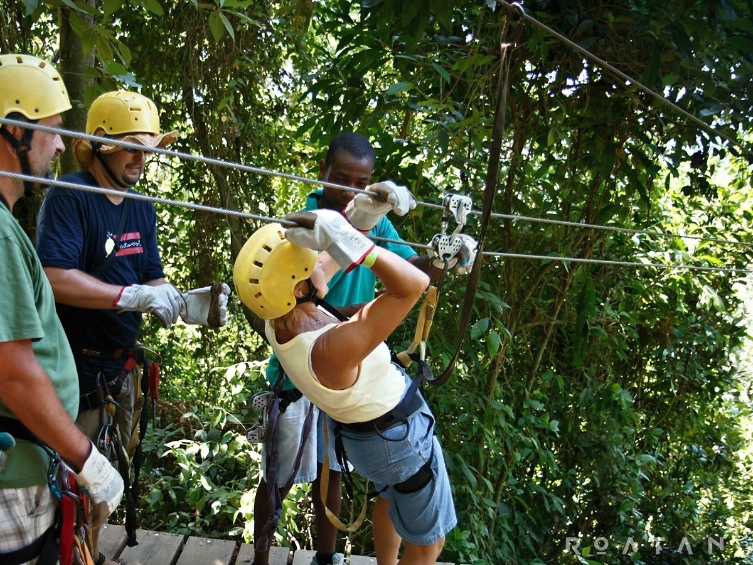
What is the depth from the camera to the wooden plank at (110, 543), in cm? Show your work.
Edge pixels: (108, 523), (108, 559)
Actual size across the line of sight ≈ 14.4 cm
Size in pixels = 559 - 523 = 36 px
Focal length ≈ 750 px
Distance from the camera = focal length · actual size / size in pixels = 750 · 14.4 / 36 = 300.0 cm
